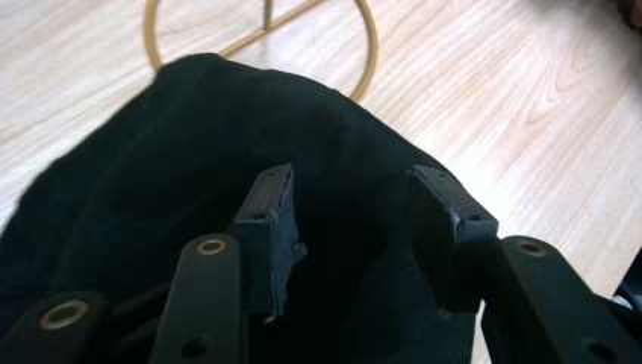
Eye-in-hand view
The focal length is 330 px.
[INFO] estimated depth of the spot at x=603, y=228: 25 cm.
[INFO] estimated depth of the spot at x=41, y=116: 20 cm.
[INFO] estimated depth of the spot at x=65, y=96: 20 cm.
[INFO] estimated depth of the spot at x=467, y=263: 8 cm.
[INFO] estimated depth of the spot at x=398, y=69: 25 cm.
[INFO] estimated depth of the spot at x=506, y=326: 6 cm.
